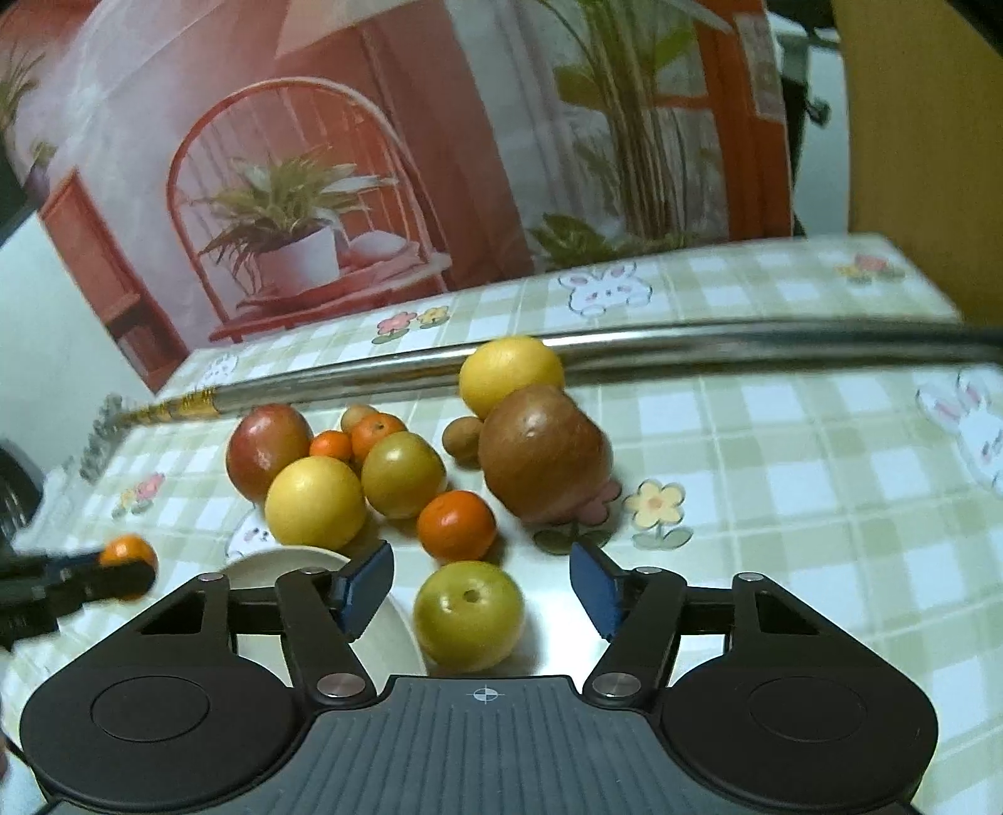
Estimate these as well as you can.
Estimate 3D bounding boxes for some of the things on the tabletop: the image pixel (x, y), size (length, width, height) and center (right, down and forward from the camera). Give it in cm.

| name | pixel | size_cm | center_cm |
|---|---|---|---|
| green apple | [468, 616] | [4.3, 3.8, 3.9] | [-0.9, 8.9, 17.6] |
| large brown round fruit | [539, 454] | [5.4, 4.4, 5.8] | [2.1, 2.9, 21.6] |

